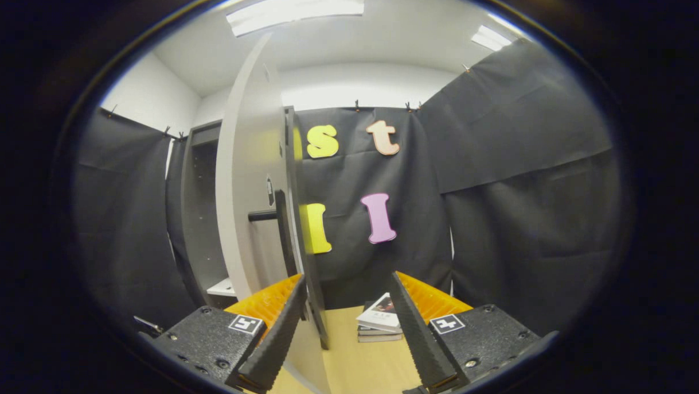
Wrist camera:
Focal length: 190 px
Operator: So how far away from us is the point at [391, 255] in this picture? A rough figure will do. Answer in a sentence.
Robot: The point at [391, 255] appears at a camera distance of 28 centimeters.
Operator: Find the distance between the point at [381, 178] and the camera. A rough figure will do. Answer in a sentence.
Robot: The image puts the point at [381, 178] at a depth of 30 centimeters.
Operator: Tell me the distance from the viewpoint to the point at [398, 162]. A rough figure will do. Answer in a sentence.
Robot: Looking through the camera, the point at [398, 162] is about 30 centimeters away.
Operator: i need the depth for the point at [309, 68]
A rough figure will do. Answer in a sentence.
Robot: The depth of the point at [309, 68] is 33 centimeters.
Operator: If I drew a straight line from the point at [391, 255] to the point at [398, 162], how long would it be? A rough figure will do. Answer in a sentence.
Robot: The distance from the point at [391, 255] to the point at [398, 162] is 18 centimeters.
Operator: Give the 3D distance separating the point at [343, 95] and the point at [358, 211]. A rough figure will do. Answer in a sentence.
Robot: A straight line from the point at [343, 95] to the point at [358, 211] would be 27 centimeters long.
Operator: Need depth of the point at [414, 102] from the camera. A rough figure will do. Answer in a sentence.
Robot: The point at [414, 102] lies at roughly 33 centimeters from the camera.
